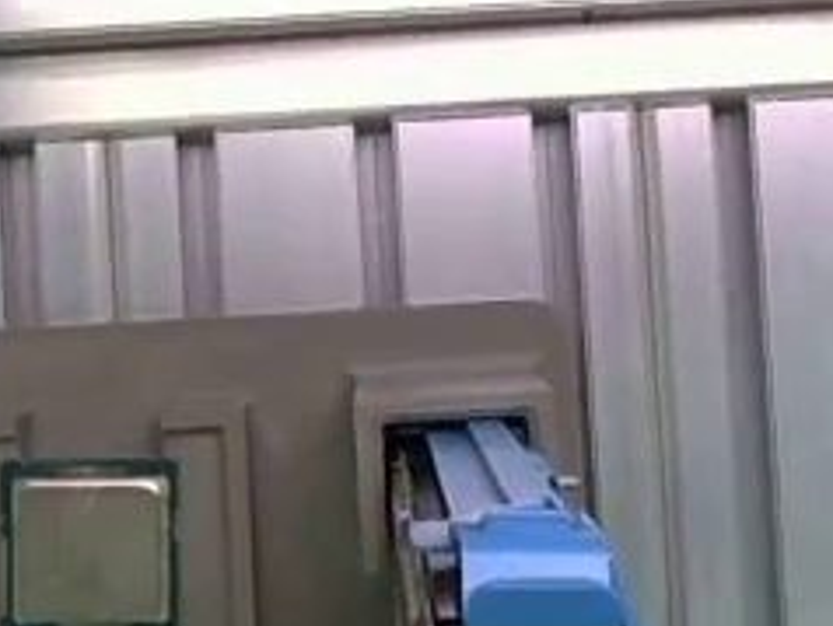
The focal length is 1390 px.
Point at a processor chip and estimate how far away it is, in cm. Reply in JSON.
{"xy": [89, 571], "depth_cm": 28.3}
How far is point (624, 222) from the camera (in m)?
0.309
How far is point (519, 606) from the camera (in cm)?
15.2
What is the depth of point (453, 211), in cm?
30.7
